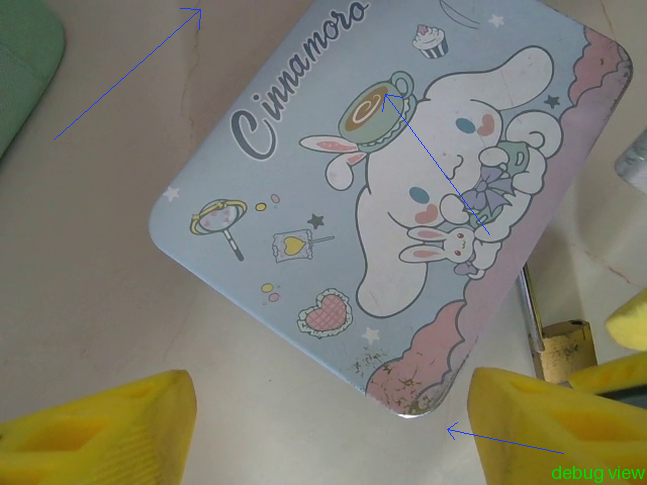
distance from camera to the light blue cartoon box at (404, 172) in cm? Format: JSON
{"value_cm": 15.5}

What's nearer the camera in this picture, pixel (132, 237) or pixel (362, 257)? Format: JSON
{"value": "pixel (362, 257)"}

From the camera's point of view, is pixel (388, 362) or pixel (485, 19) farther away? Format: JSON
{"value": "pixel (485, 19)"}

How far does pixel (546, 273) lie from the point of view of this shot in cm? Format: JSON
{"value_cm": 21.9}

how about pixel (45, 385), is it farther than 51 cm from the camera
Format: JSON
{"value": false}

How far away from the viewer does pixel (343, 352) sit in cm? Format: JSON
{"value_cm": 14.2}

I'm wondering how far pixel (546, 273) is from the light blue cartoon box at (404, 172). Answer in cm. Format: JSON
{"value_cm": 12.1}

